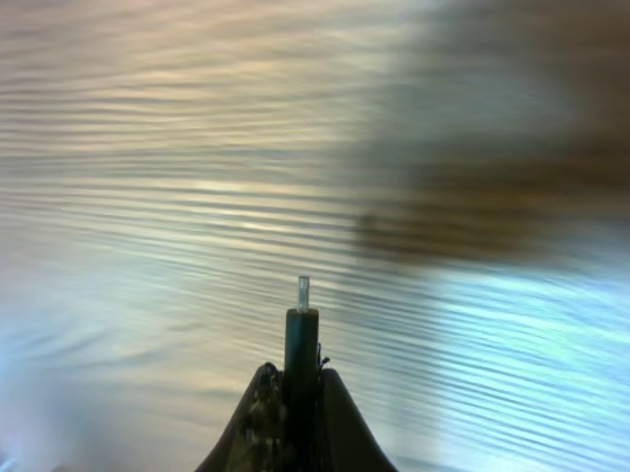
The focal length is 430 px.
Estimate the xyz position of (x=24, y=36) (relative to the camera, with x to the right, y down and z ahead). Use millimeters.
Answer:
(-108, -74, 154)

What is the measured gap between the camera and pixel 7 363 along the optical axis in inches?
13.31

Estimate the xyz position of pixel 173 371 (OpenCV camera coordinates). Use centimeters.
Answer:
(-6.7, 6.4, 20.0)

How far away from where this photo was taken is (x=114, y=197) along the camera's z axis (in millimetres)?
167

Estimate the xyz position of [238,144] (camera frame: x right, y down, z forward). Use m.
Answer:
(-0.023, -0.027, 0.124)

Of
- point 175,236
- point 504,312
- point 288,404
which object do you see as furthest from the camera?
point 175,236

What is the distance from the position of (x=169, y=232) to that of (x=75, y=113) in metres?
0.057

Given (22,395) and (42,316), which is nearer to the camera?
(42,316)

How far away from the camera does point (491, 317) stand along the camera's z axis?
107 millimetres

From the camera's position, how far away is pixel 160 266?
0.170m

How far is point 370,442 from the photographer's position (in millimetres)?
62

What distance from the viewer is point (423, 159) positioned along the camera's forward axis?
99 millimetres

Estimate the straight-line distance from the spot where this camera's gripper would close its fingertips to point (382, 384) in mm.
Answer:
48

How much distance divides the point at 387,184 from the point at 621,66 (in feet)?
0.166

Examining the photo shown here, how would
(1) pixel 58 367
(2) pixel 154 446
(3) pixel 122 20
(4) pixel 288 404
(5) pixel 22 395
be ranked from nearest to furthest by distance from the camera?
1. (4) pixel 288 404
2. (3) pixel 122 20
3. (2) pixel 154 446
4. (1) pixel 58 367
5. (5) pixel 22 395

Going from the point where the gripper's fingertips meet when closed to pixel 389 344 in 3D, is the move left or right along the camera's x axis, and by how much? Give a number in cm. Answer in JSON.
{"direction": "right", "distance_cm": 2.3}

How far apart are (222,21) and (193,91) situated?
0.023 m

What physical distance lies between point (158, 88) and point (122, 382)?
175mm

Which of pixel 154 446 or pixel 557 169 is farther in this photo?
pixel 154 446

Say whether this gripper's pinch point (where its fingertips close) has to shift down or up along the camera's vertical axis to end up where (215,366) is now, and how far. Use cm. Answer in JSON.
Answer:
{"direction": "down", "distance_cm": 2.1}

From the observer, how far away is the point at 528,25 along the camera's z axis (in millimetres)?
79

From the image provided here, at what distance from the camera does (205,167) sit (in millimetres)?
135

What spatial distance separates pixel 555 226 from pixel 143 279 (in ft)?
0.509

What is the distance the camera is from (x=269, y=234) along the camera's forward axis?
0.435 feet

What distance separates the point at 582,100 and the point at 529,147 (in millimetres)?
12

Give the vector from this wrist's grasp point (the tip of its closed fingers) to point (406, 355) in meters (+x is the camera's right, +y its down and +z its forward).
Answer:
(0.028, 0.001, 0.030)
